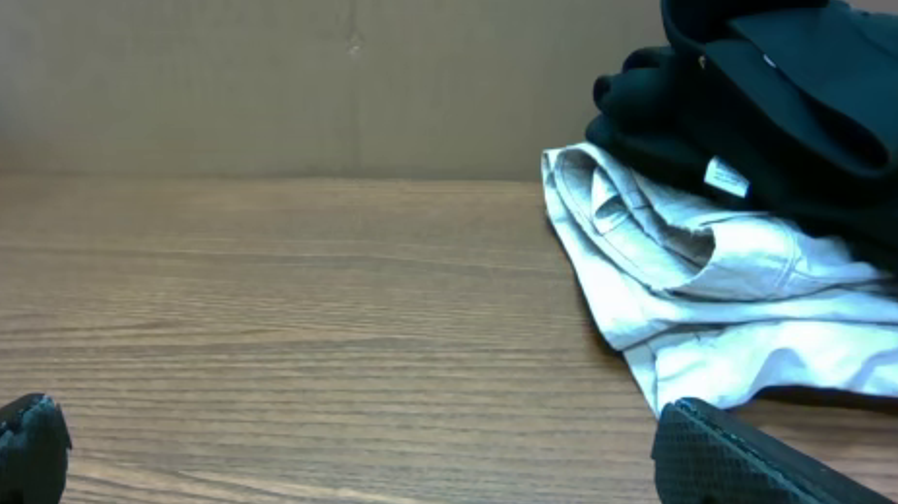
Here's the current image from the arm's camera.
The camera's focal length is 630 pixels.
Q: The black garment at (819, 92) right of the gripper?
A: yep
Q: How far must the jaws travel forward to reach the level of the black garment (mm)?
A: 230 mm in the pointing direction.
